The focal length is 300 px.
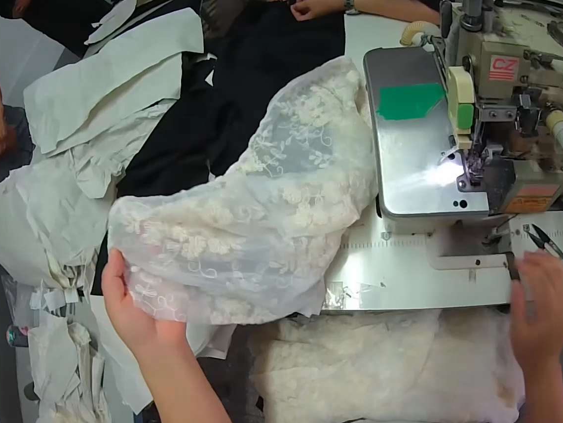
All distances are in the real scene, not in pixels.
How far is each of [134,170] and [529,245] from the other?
60.0 centimetres

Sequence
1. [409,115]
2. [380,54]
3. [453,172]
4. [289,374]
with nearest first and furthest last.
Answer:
[453,172] → [409,115] → [380,54] → [289,374]

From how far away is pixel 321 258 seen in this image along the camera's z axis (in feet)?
1.043

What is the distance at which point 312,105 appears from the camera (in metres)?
0.376

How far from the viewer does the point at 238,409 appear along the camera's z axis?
1.074 m

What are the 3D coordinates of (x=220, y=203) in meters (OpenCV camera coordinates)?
(-0.054, -0.008, 0.267)

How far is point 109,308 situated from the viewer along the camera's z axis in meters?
0.225

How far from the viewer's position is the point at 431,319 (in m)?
0.384

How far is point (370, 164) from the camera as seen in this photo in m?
0.327

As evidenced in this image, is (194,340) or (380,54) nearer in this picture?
(380,54)

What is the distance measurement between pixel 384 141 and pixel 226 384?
1163mm

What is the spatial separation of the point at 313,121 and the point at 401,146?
120 millimetres

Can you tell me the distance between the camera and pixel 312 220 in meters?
0.302

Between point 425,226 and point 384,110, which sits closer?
point 384,110

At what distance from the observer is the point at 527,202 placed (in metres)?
0.268

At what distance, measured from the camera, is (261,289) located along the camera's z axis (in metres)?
0.280

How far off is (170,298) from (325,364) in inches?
10.06

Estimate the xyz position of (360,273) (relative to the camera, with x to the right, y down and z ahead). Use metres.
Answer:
(0.097, 0.074, 0.357)

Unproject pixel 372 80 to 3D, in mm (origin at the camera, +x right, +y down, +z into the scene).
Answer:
(105, -153, 316)

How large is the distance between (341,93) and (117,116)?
42.0cm

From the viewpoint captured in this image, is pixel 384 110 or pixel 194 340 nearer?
pixel 384 110

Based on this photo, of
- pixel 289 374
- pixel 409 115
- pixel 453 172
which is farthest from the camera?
pixel 289 374

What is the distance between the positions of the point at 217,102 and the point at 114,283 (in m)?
0.340
